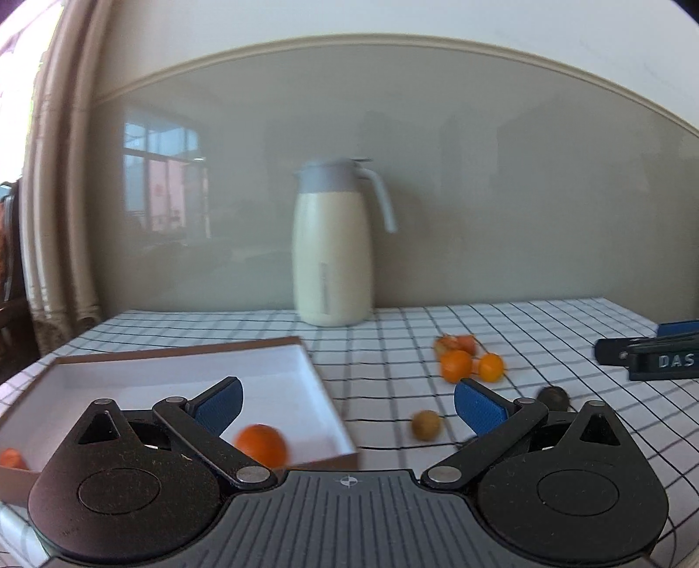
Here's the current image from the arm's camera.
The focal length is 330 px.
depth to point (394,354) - 17 inches.
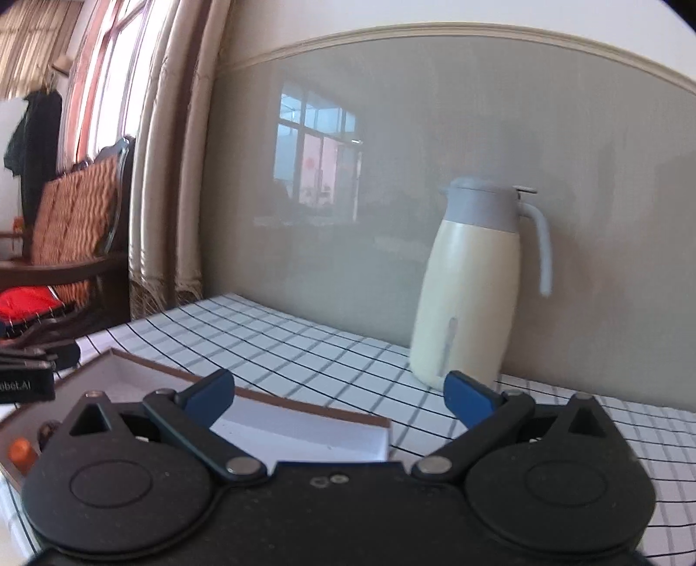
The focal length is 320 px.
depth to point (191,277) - 28 inches.
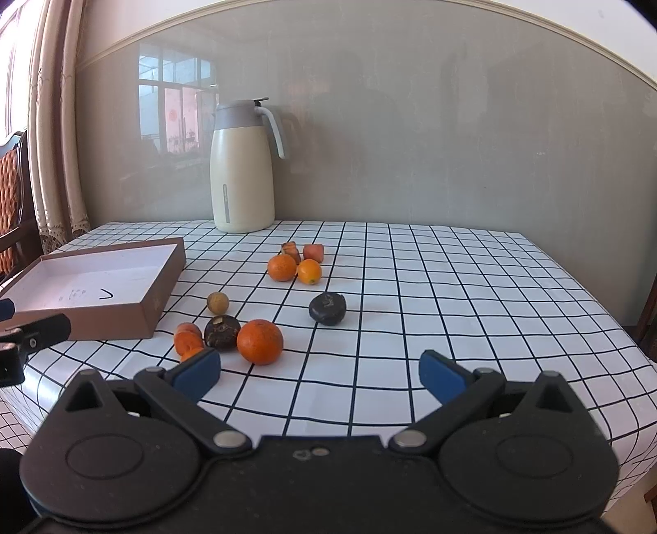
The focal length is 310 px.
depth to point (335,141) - 24 inches.
